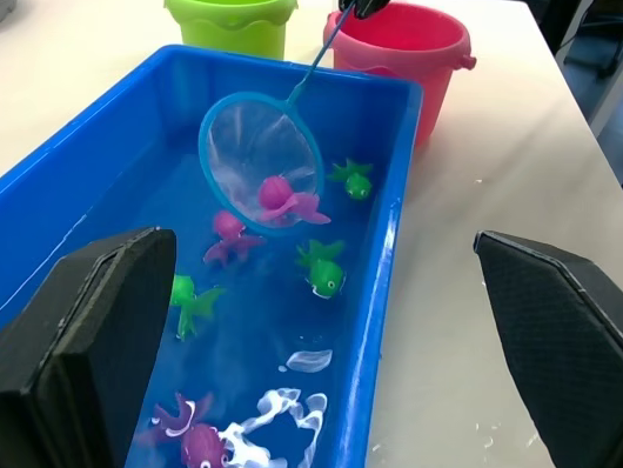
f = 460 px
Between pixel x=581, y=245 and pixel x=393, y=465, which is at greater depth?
Pixel x=581, y=245 is the more distant one.
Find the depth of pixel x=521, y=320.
3.3 in or so.
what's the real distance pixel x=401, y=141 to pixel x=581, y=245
About 6.7 in apart.
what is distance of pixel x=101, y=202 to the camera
11.6 in from the camera.
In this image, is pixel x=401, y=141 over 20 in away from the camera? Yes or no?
no
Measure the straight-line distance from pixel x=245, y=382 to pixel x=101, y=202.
That's roughly 6.1 in.
